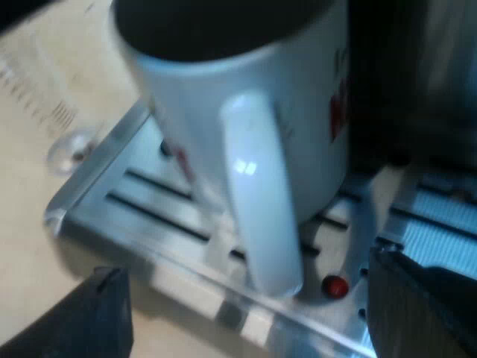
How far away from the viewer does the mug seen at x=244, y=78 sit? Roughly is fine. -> About 0.13 m.
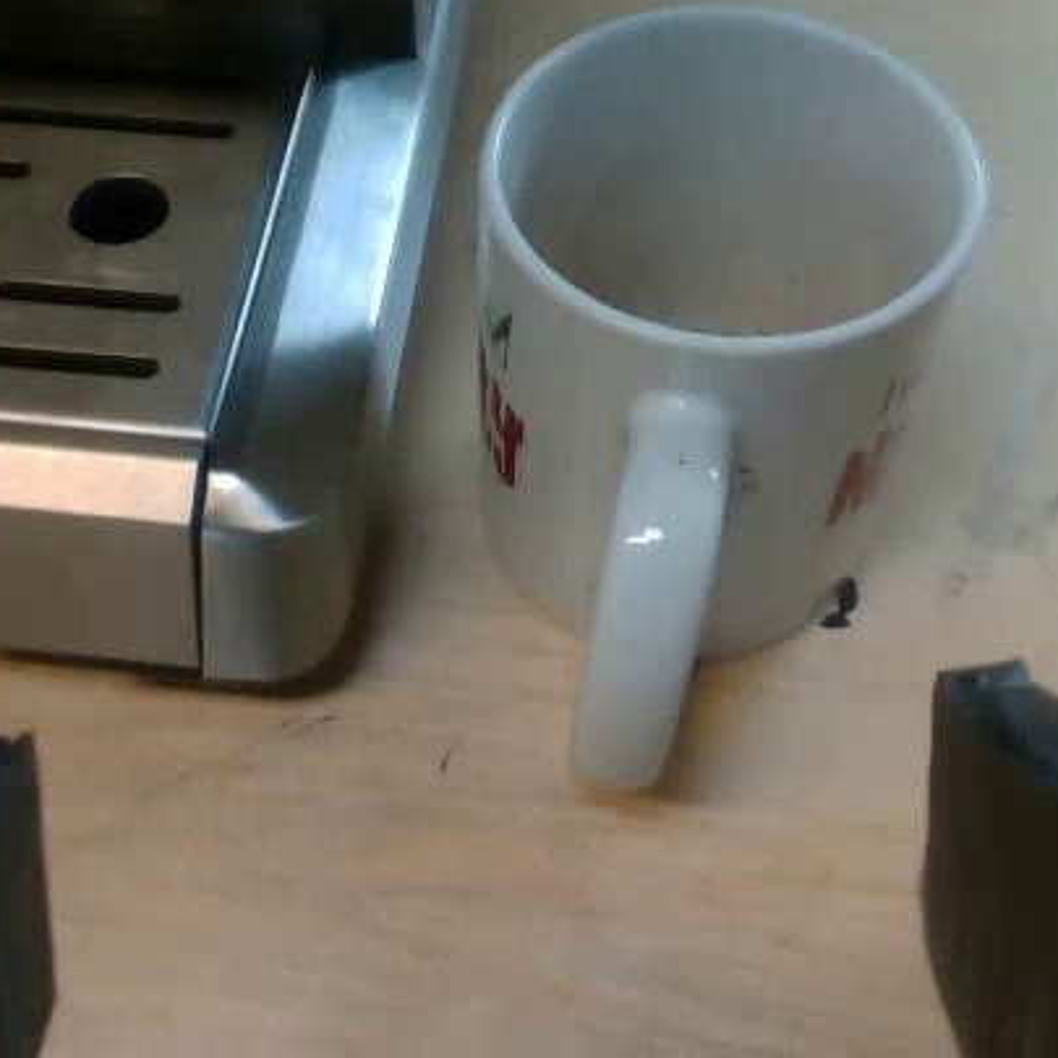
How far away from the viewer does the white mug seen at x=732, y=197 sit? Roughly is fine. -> About 0.31 m.
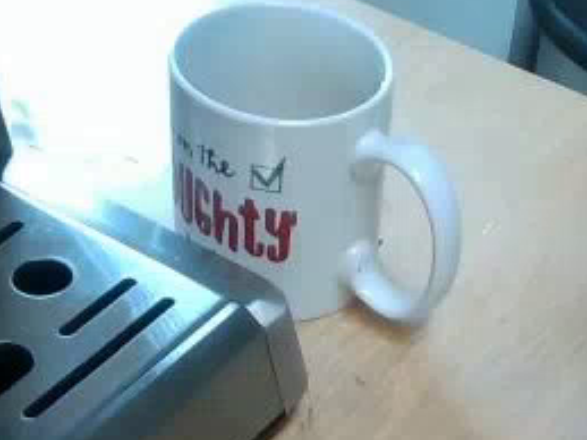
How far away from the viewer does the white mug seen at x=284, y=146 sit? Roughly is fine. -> About 0.47 m.
